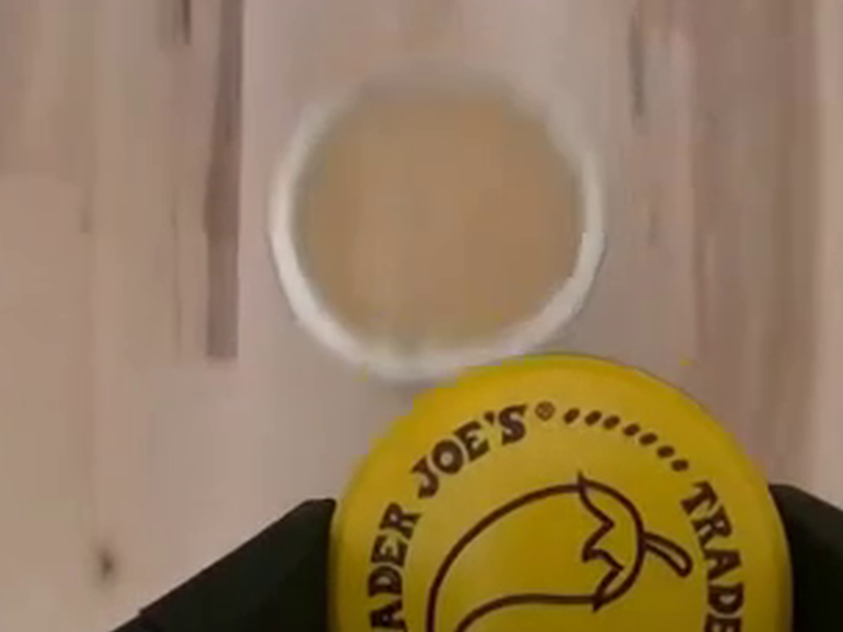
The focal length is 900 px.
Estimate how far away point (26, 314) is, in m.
0.270
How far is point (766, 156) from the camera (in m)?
0.265
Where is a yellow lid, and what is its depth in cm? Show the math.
Location: (558, 583)
Edges: (334, 594), (788, 594)
Span in pixels = 788 - 334 = 454 px
Actual span: about 4.6 cm
Depth = focal length * actual span / span in pixels = 900 * 4.6 / 454 = 9.1 cm
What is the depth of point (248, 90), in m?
0.273
